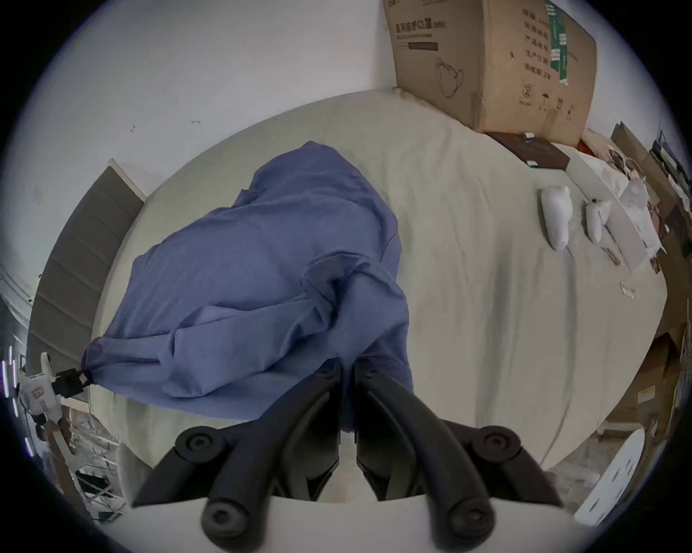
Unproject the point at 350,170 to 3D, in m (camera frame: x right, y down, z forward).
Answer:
(0.006, -0.141, 0.250)

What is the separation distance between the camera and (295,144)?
0.427m

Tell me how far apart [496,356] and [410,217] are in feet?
0.601

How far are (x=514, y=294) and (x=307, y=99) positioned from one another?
99.3cm

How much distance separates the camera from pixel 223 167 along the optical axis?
48.6 cm

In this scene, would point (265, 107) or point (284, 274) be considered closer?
point (284, 274)

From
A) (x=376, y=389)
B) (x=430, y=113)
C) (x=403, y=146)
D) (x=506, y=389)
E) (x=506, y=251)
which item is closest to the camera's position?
(x=376, y=389)

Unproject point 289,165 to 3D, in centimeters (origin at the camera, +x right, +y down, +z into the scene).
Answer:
(-8.2, -16.2, 26.2)

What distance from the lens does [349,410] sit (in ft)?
0.285

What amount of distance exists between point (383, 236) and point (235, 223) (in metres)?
0.187

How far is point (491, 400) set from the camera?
0.130 metres

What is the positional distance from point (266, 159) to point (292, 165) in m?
0.233

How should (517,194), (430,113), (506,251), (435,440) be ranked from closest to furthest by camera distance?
(435,440)
(506,251)
(517,194)
(430,113)

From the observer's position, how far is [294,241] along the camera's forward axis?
0.698 ft

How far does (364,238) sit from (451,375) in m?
0.154

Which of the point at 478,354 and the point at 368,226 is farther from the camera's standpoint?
the point at 368,226

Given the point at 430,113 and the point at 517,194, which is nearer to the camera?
the point at 517,194

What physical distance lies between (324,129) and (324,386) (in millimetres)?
567

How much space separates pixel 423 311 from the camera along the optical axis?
7.27 inches

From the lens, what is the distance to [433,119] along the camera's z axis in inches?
15.20

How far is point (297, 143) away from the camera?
0.428 metres

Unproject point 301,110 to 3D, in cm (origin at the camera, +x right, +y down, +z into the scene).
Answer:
(-17.7, -65.7, 62.2)

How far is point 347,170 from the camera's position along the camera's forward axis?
25.0cm
